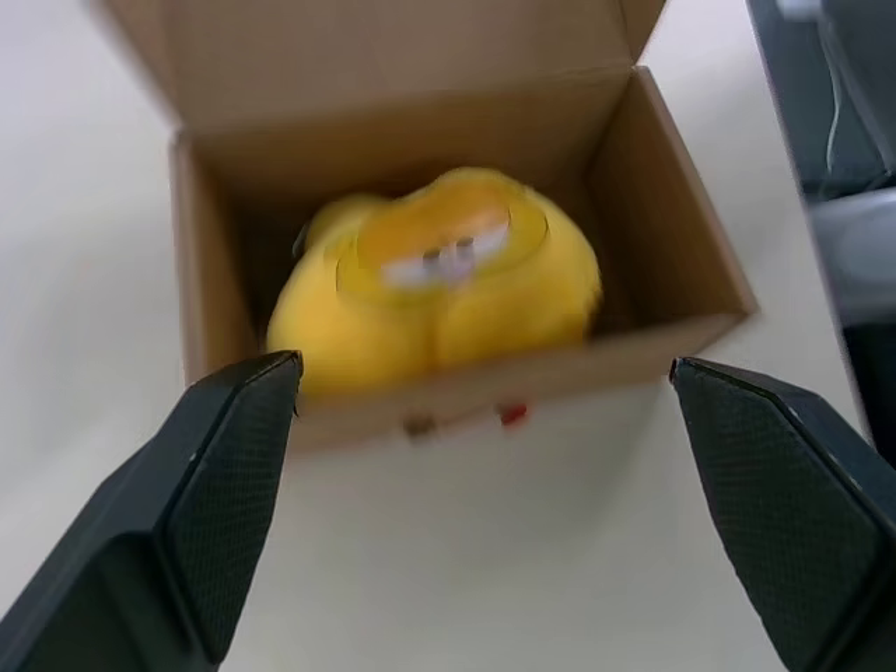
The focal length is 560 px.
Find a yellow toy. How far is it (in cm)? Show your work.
Pixel: (455, 273)
Endpoints: (273, 312), (585, 239)
Size in pixels = sqrt((585 - 273)^2 + (312 - 239)^2) = 320 px
True size: about 10.3 cm
Distance = focal length * true size / size in pixels = 560 * 10.3 / 320 = 18.0 cm
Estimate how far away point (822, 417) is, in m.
0.071
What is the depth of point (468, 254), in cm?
16.9
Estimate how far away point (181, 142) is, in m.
0.175
